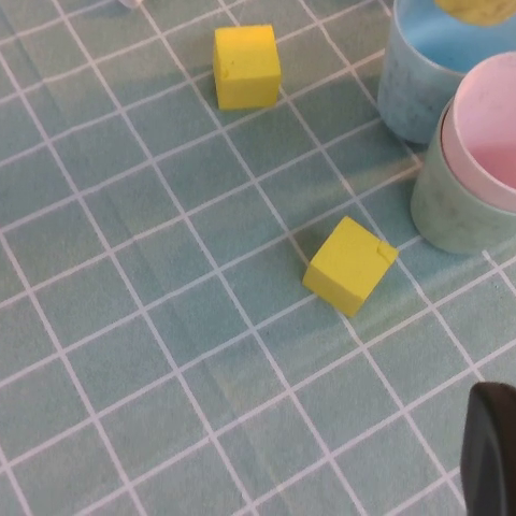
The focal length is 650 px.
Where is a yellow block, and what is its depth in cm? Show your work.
Location: (350, 266)
Endpoints: (324, 299), (372, 233)
Size in the image = √((372 - 324)² + (299 - 233)²) = 82 px
Actual size ≈ 4.5 cm
Depth = focal length · actual size / size in the image = 650 · 4.5 / 82 = 35.7 cm
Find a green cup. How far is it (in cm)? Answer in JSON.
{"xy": [464, 216], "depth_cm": 32.5}
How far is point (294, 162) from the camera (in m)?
0.40
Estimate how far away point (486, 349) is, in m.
0.37
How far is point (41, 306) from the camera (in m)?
0.36
